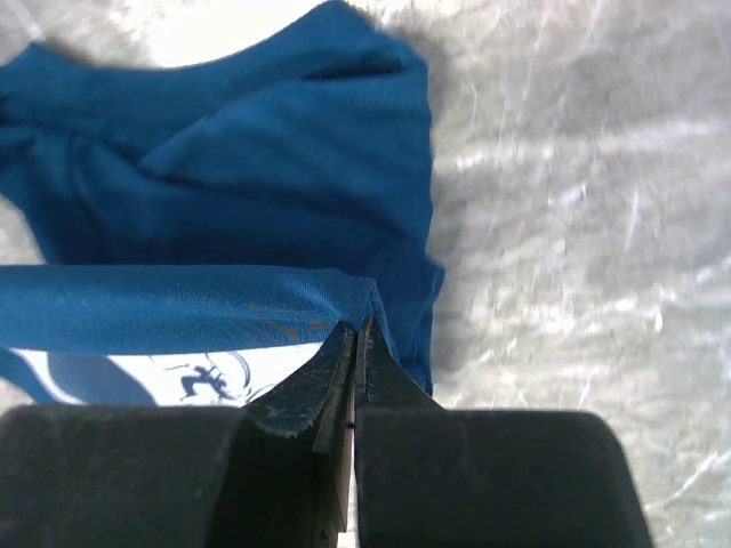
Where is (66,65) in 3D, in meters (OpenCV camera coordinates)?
(-0.140, -0.094, 0.203)

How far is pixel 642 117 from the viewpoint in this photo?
173 mm

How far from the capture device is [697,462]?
0.270 m

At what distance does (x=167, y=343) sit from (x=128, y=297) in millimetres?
21

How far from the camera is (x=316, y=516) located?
66mm

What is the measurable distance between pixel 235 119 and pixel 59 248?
141 millimetres

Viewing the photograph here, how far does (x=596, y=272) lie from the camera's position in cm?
21.3

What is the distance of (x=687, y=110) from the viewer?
0.169m

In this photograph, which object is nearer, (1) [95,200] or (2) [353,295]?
(2) [353,295]

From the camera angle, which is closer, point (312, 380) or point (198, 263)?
point (312, 380)

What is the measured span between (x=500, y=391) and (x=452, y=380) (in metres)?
0.029

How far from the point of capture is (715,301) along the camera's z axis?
0.687 feet

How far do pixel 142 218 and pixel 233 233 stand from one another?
52 mm

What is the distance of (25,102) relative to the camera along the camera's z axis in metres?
0.216

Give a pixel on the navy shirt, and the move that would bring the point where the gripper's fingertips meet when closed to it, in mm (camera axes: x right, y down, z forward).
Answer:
(229, 171), offset (-62, -65, 58)

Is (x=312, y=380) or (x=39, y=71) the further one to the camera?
(x=39, y=71)

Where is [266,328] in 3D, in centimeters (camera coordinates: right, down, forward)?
(-3.7, 1.9, 15.4)

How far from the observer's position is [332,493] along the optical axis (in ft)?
0.207
